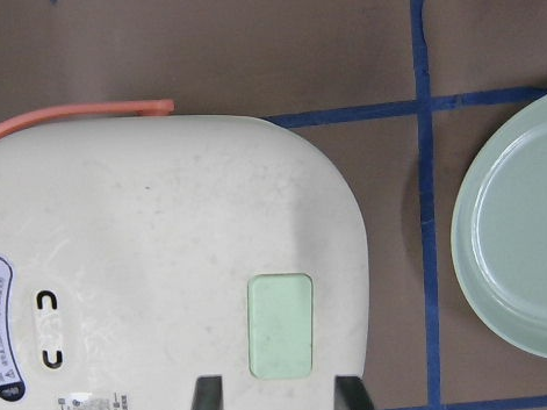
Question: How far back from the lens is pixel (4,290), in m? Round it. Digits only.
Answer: 0.21

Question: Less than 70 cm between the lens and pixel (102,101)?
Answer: yes

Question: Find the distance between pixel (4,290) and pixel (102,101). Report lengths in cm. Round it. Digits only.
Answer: 20

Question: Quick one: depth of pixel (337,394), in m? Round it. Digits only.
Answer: 0.15

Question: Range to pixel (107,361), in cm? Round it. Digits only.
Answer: 21

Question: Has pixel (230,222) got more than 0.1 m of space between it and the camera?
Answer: yes

